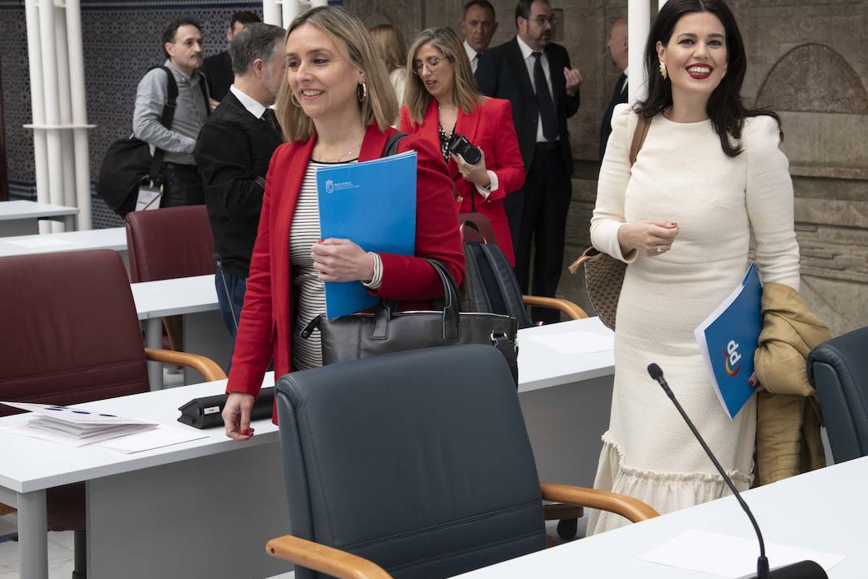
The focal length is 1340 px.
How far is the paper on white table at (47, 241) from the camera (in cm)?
601.6
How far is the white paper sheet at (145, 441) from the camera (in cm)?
297.5
